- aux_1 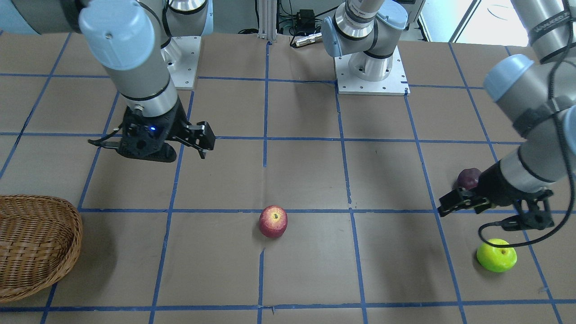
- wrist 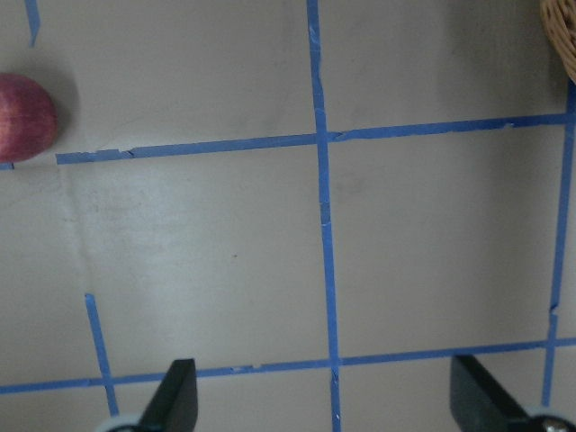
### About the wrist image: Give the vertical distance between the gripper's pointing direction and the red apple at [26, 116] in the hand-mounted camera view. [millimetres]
117 mm up

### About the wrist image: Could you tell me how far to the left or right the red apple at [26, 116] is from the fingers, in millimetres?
223 mm to the left

